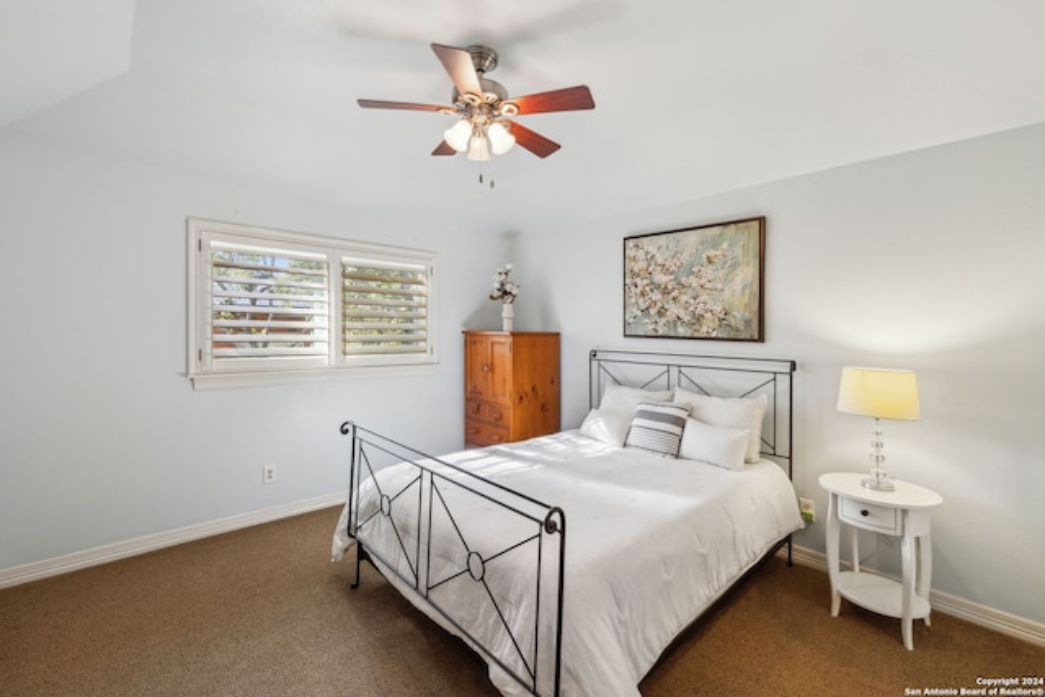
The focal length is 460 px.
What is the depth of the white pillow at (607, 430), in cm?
333.1
